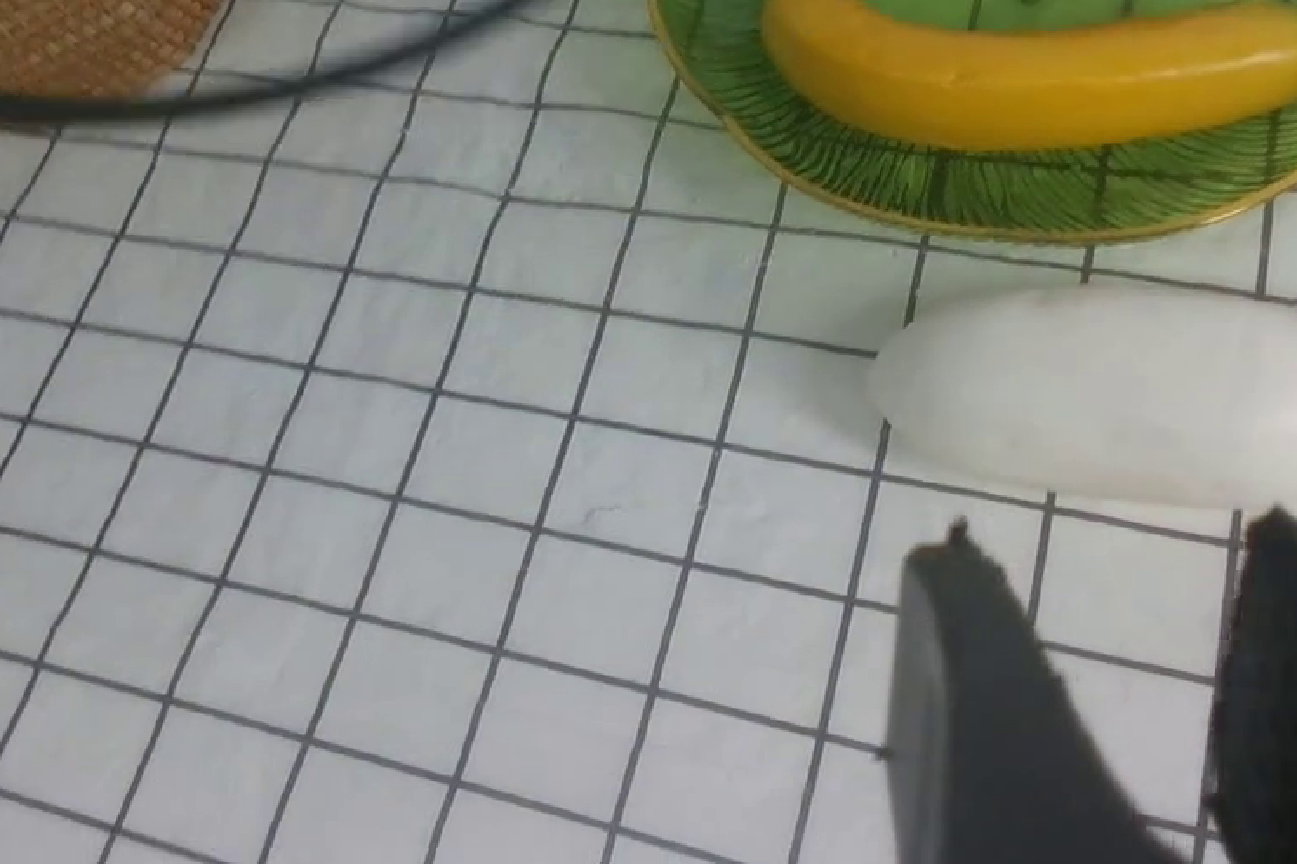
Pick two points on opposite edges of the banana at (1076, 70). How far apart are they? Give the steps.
True size ≈ 16.1 cm
Edges: (763, 26), (1295, 102)
Size in the image = √((1295 - 763)² + (102 - 26)²) = 537 px
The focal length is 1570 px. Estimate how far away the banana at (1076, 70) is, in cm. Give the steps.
Distance from the camera = focal length × true size / size in the image = 1570 × 16.1 / 537 = 47.1 cm
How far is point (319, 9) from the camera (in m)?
0.62
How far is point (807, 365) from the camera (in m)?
0.49
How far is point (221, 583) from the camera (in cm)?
50.1
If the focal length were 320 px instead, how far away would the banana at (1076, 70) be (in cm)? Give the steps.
Distance from the camera = focal length × true size / size in the image = 320 × 16.1 / 537 = 9.6 cm
